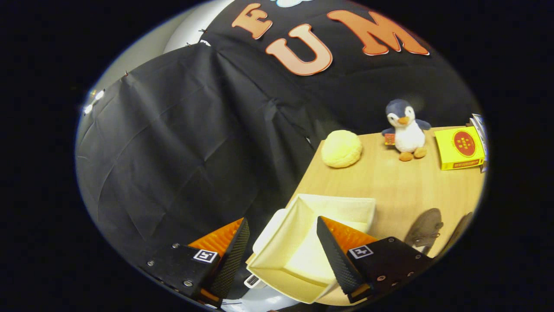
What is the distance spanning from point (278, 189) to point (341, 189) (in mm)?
505

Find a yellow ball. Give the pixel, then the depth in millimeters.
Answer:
(342, 148), 485 millimeters

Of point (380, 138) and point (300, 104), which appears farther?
point (300, 104)

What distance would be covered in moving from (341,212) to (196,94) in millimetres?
883

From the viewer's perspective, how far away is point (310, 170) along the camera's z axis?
691 mm

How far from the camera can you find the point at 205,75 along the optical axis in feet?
1.984

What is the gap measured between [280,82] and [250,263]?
0.939 metres

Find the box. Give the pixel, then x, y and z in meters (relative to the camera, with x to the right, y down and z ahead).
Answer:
(303, 242), at (0.064, 0.278, 0.358)

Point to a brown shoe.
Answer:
[425,230]

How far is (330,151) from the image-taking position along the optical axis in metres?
0.517

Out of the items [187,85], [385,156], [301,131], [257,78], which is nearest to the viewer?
[385,156]

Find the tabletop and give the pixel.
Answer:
(402, 191)

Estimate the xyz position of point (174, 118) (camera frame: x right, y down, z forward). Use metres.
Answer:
(-0.534, -0.245, 0.529)

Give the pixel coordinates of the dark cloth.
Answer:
[181,143]

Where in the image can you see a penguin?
(404,130)

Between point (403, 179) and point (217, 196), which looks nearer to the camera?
point (403, 179)

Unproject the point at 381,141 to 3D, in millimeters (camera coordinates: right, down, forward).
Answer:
(427, -98, 500)

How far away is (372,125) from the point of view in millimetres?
632

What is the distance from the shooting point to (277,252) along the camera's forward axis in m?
0.300

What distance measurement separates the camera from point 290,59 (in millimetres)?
550

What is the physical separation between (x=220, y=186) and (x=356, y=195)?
0.617m

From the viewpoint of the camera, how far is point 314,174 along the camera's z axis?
0.648 meters

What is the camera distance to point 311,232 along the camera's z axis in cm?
37.4
